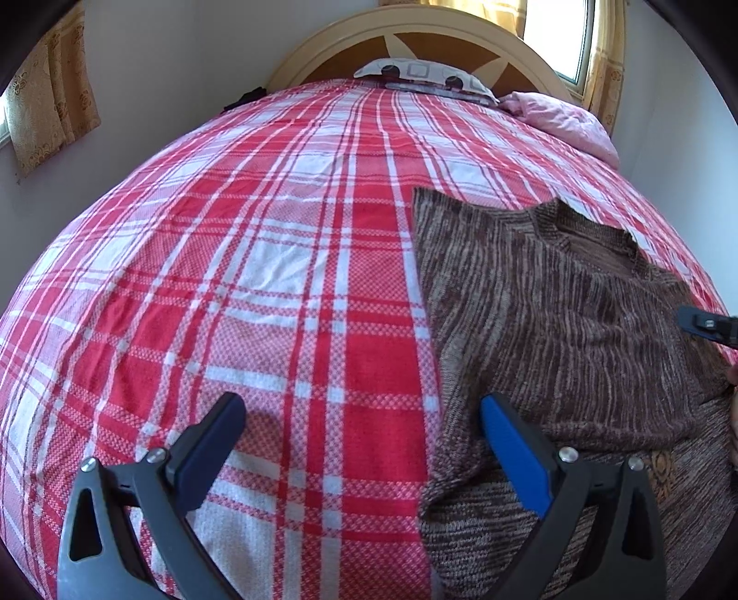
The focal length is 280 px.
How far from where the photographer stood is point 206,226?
0.19 metres

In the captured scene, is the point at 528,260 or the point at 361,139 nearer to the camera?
the point at 528,260

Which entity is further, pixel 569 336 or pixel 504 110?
pixel 504 110

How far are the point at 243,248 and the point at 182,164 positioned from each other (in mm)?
255

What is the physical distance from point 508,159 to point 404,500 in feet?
1.54

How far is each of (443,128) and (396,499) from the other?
60.3 cm

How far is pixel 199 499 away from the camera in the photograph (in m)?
0.06

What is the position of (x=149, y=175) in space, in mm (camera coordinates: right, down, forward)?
(-300, -197, 280)

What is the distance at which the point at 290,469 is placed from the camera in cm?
9.4

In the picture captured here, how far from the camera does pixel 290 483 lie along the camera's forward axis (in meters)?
0.09

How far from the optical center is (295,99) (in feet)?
2.09

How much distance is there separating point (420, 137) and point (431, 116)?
26.9 cm

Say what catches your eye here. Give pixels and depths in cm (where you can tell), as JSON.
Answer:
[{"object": "patterned pillow", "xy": [425, 76], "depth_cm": 85.1}, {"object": "headboard", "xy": [415, 41]}, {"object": "pink pillow", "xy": [562, 120], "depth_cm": 75.3}, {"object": "plaid bedspread", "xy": [253, 258], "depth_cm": 17.1}]

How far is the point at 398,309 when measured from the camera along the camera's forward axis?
0.15 metres

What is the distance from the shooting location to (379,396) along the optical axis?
0.12 m

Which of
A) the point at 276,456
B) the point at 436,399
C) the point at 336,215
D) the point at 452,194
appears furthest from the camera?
the point at 452,194

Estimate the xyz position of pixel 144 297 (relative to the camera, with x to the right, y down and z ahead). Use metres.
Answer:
(-0.138, -0.011, 0.142)

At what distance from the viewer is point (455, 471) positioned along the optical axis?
90mm
